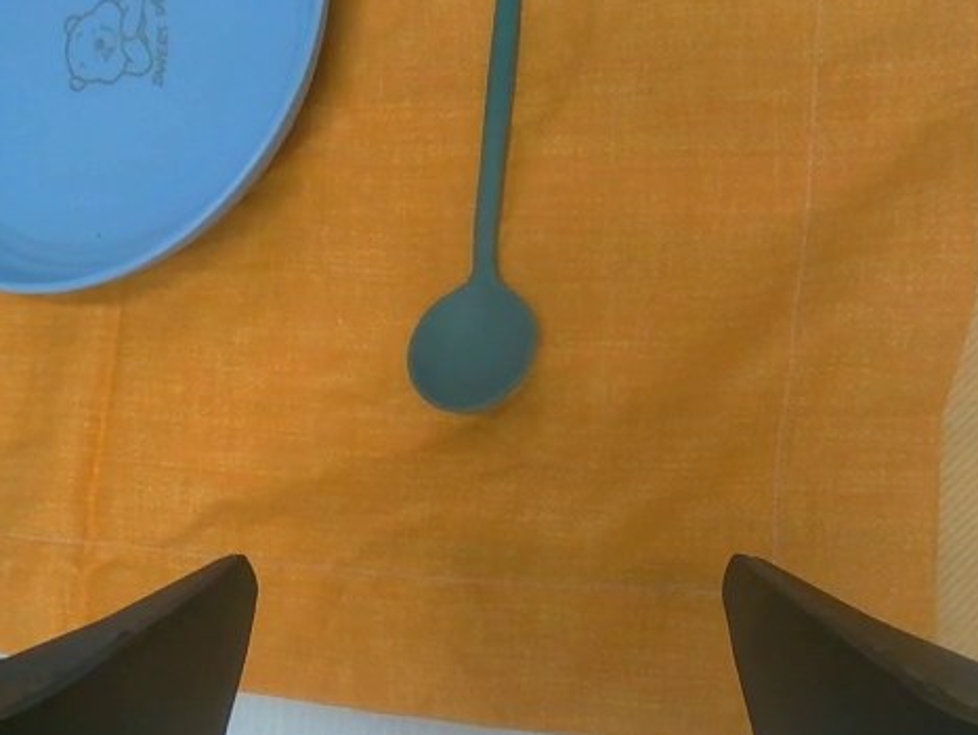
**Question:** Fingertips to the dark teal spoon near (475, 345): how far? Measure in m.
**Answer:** About 0.13m.

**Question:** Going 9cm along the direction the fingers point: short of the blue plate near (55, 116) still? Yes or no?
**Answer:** Yes.

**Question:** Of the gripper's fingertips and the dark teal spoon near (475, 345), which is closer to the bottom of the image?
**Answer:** The gripper's fingertips.

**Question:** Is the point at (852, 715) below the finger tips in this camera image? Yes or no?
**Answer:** Yes.

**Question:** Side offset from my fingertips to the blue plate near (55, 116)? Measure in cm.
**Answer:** 16cm to the left.

